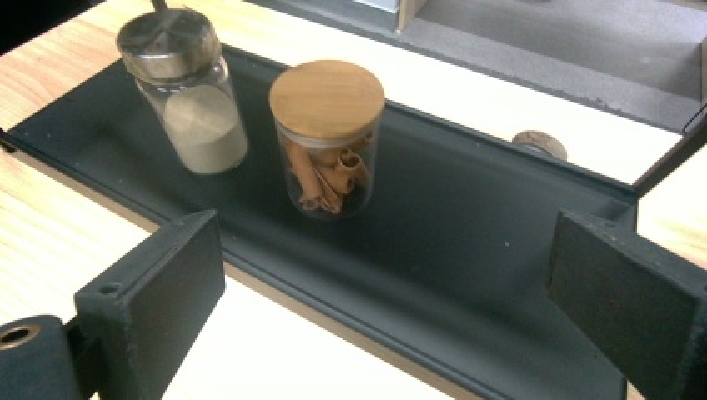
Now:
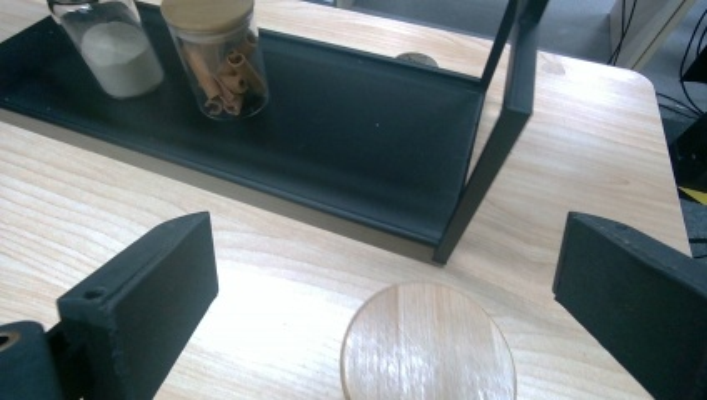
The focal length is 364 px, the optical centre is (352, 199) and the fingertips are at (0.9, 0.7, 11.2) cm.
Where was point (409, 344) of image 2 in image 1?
out of view
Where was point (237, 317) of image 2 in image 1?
out of view
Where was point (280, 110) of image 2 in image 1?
[385, 207]
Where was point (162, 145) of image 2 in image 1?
[245, 249]
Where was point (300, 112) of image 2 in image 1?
[410, 213]
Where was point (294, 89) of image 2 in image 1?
[399, 177]
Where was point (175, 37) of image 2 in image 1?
[282, 135]
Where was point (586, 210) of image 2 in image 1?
out of view
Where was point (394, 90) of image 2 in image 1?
[524, 192]
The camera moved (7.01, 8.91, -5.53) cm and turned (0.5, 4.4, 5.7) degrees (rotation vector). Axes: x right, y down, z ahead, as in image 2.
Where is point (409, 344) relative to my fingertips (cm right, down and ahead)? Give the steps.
Same point in image 1: out of view, so can't triangulate
Estimated depth ≈ 14.3 cm
Right of the camera = (x - centre x) · depth / focal length = (409 - 352) · 14.3 / 364 = 2.2 cm
Down from the camera = (y - centre y) · depth / focal length = (344 - 199) · 14.3 / 364 = 5.7 cm
Offset = (right, down, depth) - fingertips = (2.2, 5.7, 14.3) - (0.9, 0.7, 11.2) = (1.3, 5.0, 3.1) cm
Would closing now pinch that exact spot? no
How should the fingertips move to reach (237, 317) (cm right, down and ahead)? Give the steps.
Same point in image 1: out of view, so can't triangulate
Estimated depth ≈ 23.2 cm
Right of the camera = (x - centre x) · depth / focal length = (237 - 352) · 23.2 / 364 = -7.3 cm
Down from the camera = (y - centre y) · depth / focal length = (317 - 199) · 23.2 / 364 = 7.5 cm
Offset = (right, down, depth) - fingertips = (-7.3, 7.5, 23.2) - (0.9, 0.7, 11.2) = (-8.2, 6.8, 12.0) cm
Would closing now pinch that exact spot? no
